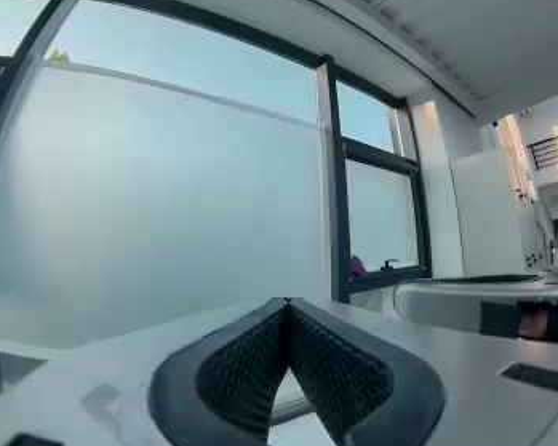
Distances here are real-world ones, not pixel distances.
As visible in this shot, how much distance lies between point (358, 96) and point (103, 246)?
1973 mm

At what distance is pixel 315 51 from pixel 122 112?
1355 millimetres

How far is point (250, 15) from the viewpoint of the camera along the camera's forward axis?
1.134 meters

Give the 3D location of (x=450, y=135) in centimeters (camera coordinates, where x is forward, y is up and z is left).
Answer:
(174.3, 72.3, -150.6)

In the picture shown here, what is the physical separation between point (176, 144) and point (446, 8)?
2.105 metres

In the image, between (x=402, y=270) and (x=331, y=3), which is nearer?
(x=331, y=3)

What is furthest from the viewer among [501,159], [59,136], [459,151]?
[459,151]

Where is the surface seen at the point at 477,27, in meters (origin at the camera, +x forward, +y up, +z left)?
(1.222, 1.530, -1.656)

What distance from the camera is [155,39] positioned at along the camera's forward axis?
0.964 metres

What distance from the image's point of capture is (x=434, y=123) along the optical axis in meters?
1.719

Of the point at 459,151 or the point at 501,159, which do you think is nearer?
the point at 501,159

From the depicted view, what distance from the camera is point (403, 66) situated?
154.4 cm

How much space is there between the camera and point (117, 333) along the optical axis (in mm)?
833

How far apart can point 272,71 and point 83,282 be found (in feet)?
4.892

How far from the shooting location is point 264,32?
1.277 m

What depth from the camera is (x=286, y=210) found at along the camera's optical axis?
1.279 metres

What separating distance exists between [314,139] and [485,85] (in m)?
2.386

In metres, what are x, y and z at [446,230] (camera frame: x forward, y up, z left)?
(1.667, -0.101, -1.300)

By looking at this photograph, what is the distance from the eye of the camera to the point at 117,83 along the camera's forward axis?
2.861ft

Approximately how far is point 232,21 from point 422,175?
187.6cm

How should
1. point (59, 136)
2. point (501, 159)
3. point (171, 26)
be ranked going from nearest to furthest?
1. point (59, 136)
2. point (171, 26)
3. point (501, 159)

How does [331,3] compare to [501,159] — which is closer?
[331,3]

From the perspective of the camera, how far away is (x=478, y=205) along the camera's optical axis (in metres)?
1.457
